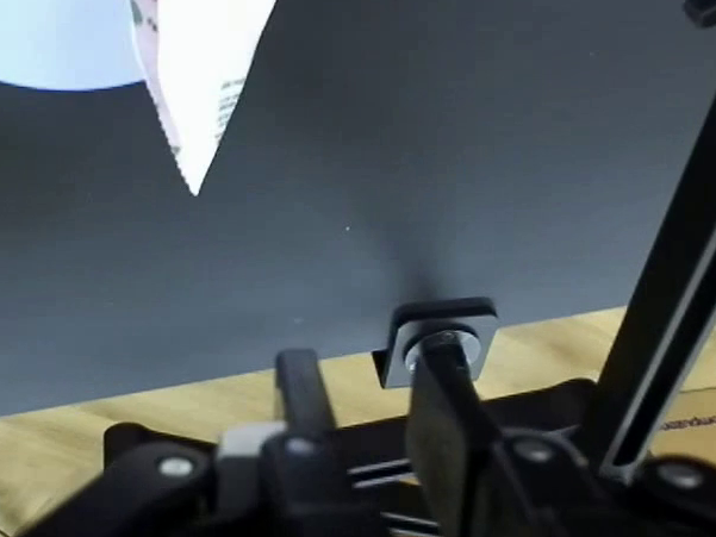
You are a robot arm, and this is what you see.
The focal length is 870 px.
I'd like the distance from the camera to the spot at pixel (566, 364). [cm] Its depth is about 200.3 cm.
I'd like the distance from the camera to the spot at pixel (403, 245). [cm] Its depth is about 60.1 cm.
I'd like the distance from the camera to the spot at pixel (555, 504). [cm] Its depth is about 11.3 cm.
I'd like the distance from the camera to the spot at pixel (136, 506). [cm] Its depth is about 10.6 cm.
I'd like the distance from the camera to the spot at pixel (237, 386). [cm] Its depth is about 184.1 cm.
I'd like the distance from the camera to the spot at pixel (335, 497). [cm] Its depth is about 11.1 cm.
